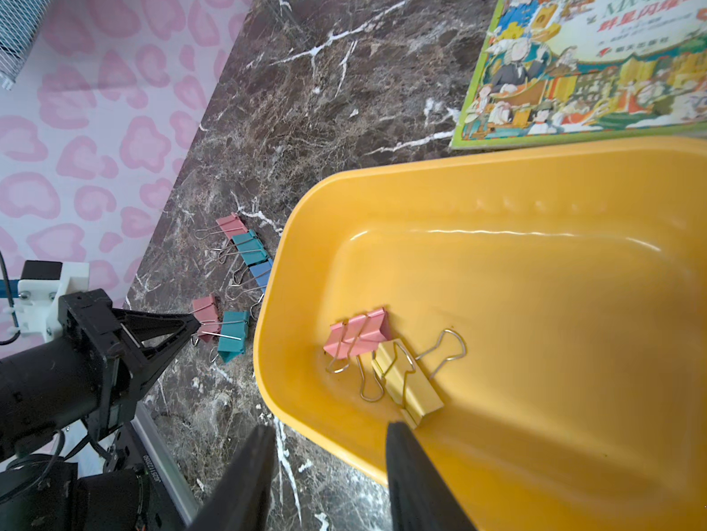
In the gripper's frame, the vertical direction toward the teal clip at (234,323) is down.
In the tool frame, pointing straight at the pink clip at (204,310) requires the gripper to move down.
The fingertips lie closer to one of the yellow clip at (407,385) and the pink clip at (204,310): the yellow clip.
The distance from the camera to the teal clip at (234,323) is 33.2 centimeters.
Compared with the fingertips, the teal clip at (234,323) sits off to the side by 10.2 centimeters to the left.
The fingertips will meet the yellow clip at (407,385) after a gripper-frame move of 5.2 centimeters to the right, 6.1 centimeters down and 8.1 centimeters forward.
